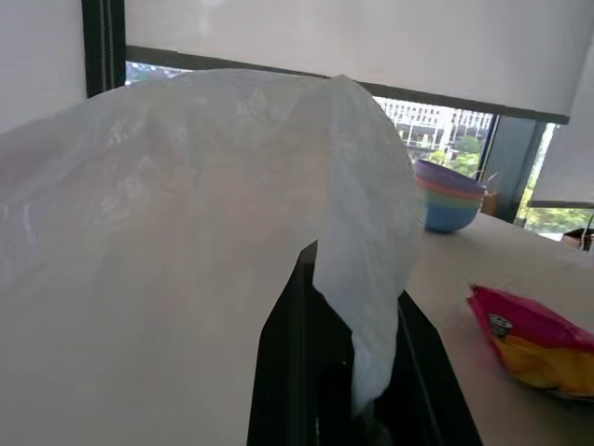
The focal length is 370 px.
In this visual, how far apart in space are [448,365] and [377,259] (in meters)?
0.02

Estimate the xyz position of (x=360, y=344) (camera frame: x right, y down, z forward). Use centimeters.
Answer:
(1.1, 2.0, 6.0)

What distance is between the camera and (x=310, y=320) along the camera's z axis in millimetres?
59

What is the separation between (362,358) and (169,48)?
766mm

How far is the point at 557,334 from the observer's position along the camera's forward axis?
26.1 cm

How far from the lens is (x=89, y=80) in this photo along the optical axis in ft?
1.94

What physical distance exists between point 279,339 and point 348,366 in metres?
0.01

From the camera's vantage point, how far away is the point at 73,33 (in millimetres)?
554

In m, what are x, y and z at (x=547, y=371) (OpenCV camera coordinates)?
(0.179, 0.106, 0.257)

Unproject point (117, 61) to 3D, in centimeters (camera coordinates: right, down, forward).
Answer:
(-30.1, -27.3, 61.0)

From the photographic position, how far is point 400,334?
0.06 m

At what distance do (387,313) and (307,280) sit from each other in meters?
0.01

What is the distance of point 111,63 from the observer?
0.61 metres

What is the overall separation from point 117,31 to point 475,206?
0.65 m

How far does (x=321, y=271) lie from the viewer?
0.06m

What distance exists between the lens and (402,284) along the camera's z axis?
6.6cm

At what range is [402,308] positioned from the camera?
0.06m

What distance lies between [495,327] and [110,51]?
2.200 feet
